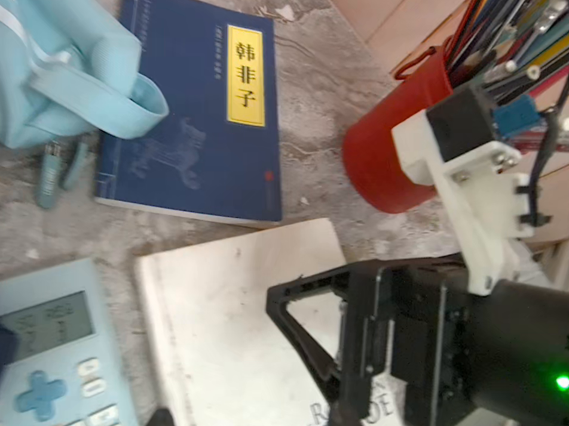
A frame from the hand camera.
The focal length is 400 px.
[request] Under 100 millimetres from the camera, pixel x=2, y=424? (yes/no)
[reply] No
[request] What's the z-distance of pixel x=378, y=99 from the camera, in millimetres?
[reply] 427 millimetres
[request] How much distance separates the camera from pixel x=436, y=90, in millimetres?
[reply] 289 millimetres
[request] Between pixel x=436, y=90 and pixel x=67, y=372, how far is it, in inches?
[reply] 11.1 inches
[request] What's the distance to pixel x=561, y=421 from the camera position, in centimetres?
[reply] 16.5 centimetres
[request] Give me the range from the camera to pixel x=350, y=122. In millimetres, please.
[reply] 394 millimetres
